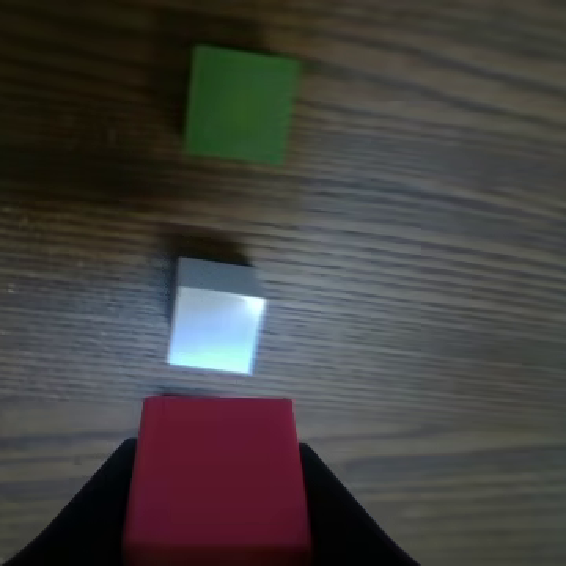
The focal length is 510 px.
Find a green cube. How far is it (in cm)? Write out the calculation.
Pixel: (242, 88)
Endpoints: (234, 158), (247, 52)
Size in the image = √((247 − 234)² + (158 − 52)²) = 107 px
Actual size ≈ 2.5 cm
Distance from the camera = focal length × actual size / size in the image = 510 × 2.5 / 107 = 11.9 cm
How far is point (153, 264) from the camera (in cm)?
16.7
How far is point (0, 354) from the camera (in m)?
0.176
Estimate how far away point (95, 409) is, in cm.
18.6
